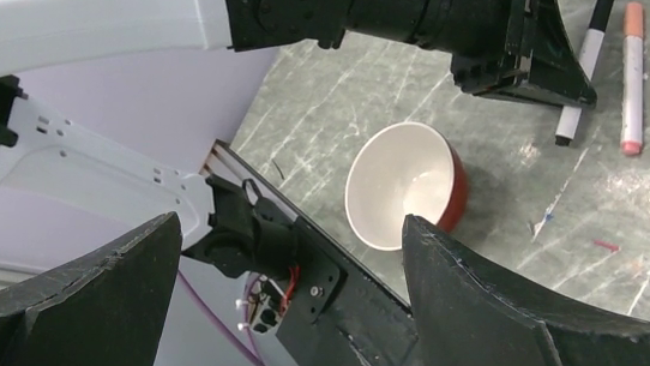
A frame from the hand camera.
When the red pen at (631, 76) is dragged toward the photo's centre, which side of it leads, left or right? Left
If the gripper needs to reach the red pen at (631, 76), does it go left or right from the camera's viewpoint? Right
